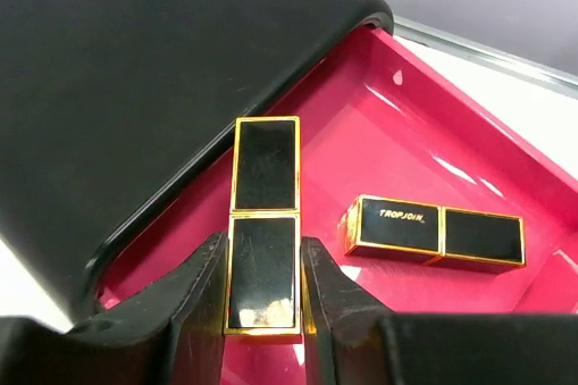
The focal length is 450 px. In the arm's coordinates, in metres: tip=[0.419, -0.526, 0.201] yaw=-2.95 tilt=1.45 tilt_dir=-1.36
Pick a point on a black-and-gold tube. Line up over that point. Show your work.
Black-and-gold tube: pixel (265, 161)
Where the gripper would land: (266, 245)
Error right in the image ~ 0.001 m
Error up in the image ~ 0.022 m
Image right, in the arm's axes = (cos(yaw), sin(yaw)) = (cos(-2.95), sin(-2.95)) = (-0.982, -0.190)
Image up, in the arm's axes = (-sin(yaw), cos(yaw)) = (0.190, -0.982)
Move = error right * image right + error up * image up = 0.001 * (-0.982, -0.190) + 0.022 * (0.190, -0.982) = (0.003, -0.022) m
Target = tip + move = (0.419, -0.526) + (0.003, -0.022) = (0.422, -0.548) m
Length of the move = sqrt(0.003**2 + (-0.022)**2) = 0.022 m
Lined up already (within 0.02 m)? 0.022 >= 0.02, so no
